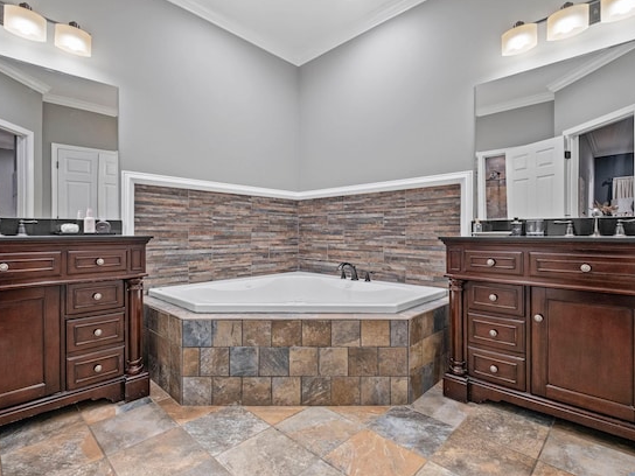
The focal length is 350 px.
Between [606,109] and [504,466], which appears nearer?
[504,466]

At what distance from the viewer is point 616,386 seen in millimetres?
1610

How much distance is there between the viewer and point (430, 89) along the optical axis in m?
2.80

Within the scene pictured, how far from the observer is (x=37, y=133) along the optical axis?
82.8 inches

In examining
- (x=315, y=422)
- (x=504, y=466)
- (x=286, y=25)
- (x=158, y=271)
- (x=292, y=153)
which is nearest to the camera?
(x=504, y=466)

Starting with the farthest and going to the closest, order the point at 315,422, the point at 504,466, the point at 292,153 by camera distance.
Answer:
the point at 292,153, the point at 315,422, the point at 504,466

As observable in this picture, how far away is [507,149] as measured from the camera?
2417 millimetres

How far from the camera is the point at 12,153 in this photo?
2002mm

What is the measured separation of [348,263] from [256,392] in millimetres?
1546

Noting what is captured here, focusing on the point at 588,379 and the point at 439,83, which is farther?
the point at 439,83

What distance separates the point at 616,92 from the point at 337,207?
80.3 inches

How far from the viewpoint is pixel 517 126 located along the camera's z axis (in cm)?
238

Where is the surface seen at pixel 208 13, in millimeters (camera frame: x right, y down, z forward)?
(-908, -1858, 2904)

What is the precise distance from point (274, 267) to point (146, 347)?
56.6 inches

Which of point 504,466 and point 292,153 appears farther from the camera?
point 292,153

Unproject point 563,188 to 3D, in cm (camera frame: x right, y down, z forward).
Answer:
(147, -30, 219)

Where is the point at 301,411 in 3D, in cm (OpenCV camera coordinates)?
(-9, 92, 187)

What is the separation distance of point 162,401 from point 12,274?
39.5 inches

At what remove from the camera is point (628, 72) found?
201cm

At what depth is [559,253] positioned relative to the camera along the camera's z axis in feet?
5.67

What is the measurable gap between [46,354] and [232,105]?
2387mm

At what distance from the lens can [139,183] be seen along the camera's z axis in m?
2.54

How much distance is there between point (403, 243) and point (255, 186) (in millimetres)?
1473
